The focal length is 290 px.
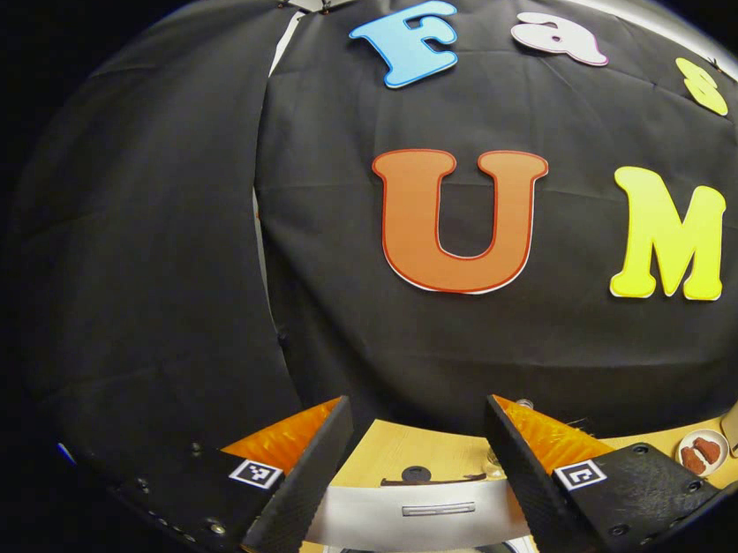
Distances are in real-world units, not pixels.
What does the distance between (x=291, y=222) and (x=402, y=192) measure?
0.228 meters

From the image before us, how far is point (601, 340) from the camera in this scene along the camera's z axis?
38.2 centimetres

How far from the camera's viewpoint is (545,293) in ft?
1.366

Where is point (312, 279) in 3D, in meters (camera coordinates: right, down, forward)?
(-0.114, 0.005, 0.553)

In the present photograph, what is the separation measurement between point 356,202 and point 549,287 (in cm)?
38.8

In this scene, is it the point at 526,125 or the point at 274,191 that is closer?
the point at 526,125

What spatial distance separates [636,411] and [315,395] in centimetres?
78.6

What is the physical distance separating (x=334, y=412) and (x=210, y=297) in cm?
46.3

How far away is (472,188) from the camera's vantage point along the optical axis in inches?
16.92

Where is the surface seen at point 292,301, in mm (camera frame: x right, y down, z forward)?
(-167, 58, 595)

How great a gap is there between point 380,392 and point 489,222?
1.445ft

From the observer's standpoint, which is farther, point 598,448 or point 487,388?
point 487,388

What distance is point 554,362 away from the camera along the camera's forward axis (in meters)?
0.420

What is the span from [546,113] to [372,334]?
575mm

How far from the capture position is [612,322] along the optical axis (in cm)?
37.1

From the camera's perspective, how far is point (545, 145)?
1.188 ft

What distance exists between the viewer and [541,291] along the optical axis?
0.418 m

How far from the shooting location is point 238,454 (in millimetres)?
82

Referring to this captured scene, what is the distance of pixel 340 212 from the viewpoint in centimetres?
51.5

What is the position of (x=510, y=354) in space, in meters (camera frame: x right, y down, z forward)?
(0.254, 0.163, 0.449)

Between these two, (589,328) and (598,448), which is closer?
(598,448)
